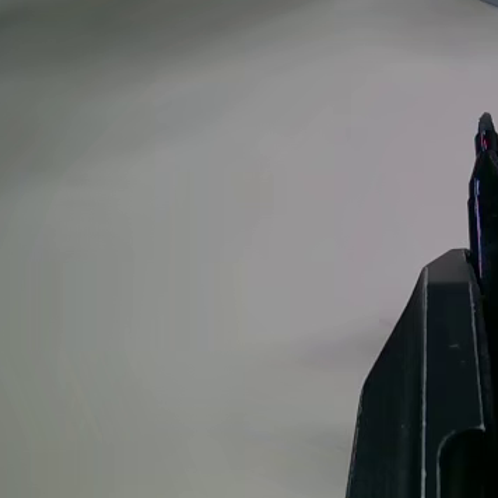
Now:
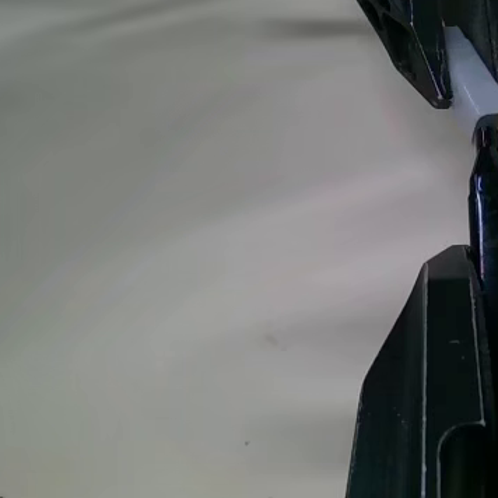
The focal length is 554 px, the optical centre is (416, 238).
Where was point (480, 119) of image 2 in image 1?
moved
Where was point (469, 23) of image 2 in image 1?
moved
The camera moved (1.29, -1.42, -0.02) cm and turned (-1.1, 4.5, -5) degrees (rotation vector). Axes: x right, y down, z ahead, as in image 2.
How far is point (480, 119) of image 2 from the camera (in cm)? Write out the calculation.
Match in image 1: it moved, so can't triangulate
Depth ≈ 10.3 cm
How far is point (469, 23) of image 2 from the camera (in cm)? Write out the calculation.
Match in image 1: it moved, so can't triangulate
Depth ≈ 11.4 cm
